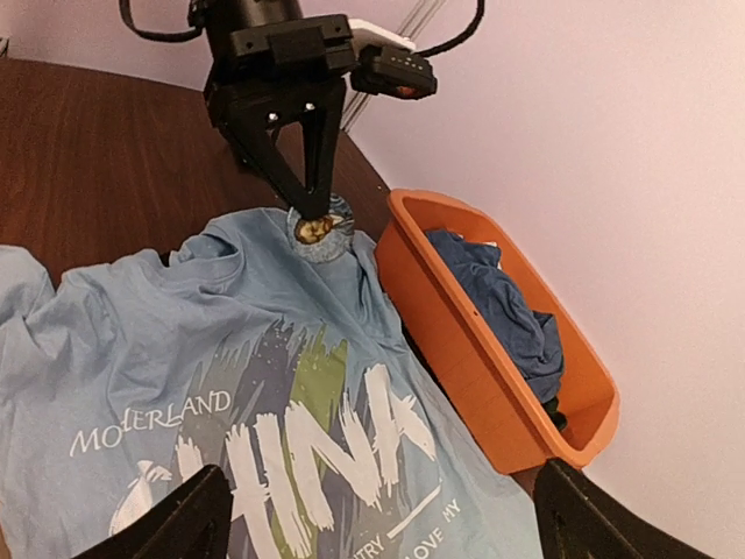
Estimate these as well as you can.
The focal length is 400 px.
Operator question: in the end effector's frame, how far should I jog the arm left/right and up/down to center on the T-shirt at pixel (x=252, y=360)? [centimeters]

Left 10.8 cm, down 10.3 cm

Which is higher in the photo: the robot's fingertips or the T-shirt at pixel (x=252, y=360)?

The T-shirt at pixel (x=252, y=360)

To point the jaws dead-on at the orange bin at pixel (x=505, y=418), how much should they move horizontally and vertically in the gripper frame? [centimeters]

Right 12.4 cm, down 18.8 cm

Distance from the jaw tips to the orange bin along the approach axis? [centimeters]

21.4 cm

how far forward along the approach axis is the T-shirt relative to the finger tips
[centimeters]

19.7 cm

